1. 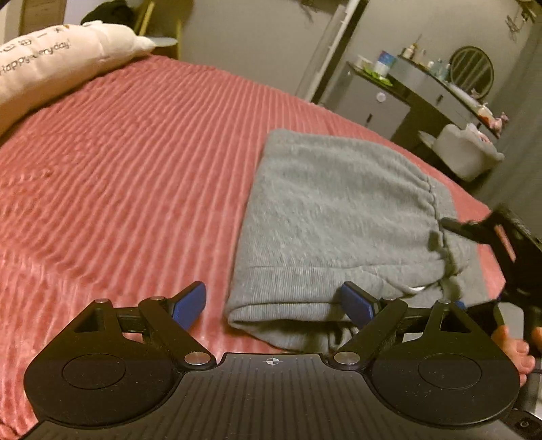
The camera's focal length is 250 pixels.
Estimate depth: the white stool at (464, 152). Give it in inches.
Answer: About 43.6 inches
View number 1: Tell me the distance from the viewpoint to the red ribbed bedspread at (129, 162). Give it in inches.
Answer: About 9.6 inches
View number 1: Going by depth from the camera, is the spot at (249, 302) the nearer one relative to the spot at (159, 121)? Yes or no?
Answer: Yes
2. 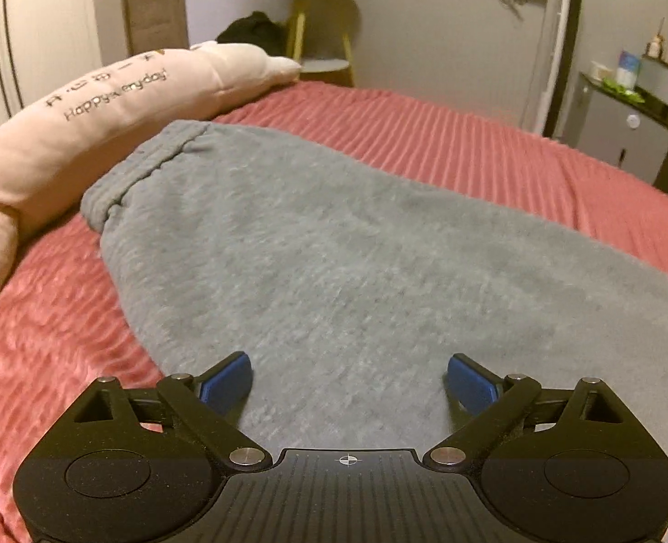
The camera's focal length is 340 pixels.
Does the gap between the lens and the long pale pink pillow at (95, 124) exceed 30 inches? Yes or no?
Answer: No
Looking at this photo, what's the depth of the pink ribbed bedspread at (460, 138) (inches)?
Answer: About 16.1 inches
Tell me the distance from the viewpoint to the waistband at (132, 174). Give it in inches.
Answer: About 8.7 inches
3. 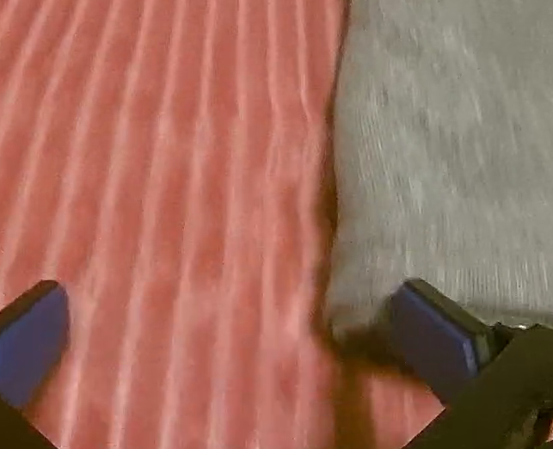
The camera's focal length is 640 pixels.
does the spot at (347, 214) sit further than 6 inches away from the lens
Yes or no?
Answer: Yes
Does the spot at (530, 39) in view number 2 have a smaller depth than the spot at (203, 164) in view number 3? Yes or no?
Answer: No
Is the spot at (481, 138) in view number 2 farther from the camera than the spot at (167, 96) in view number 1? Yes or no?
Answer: Yes
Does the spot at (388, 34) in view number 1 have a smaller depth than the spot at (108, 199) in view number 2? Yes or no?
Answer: No
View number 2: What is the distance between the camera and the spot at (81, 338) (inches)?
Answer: About 7.1 inches
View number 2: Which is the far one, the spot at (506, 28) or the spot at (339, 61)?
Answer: The spot at (339, 61)
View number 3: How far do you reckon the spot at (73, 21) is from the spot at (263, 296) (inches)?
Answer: About 4.9 inches
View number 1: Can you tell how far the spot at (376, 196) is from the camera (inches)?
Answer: About 10.5 inches
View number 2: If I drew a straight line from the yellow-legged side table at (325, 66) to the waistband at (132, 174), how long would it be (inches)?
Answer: About 61.4 inches
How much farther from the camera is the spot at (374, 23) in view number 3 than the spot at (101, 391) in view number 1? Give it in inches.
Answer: 7.4 inches
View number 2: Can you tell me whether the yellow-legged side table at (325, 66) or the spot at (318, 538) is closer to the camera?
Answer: The spot at (318, 538)
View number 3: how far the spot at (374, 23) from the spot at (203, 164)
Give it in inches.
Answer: About 3.3 inches
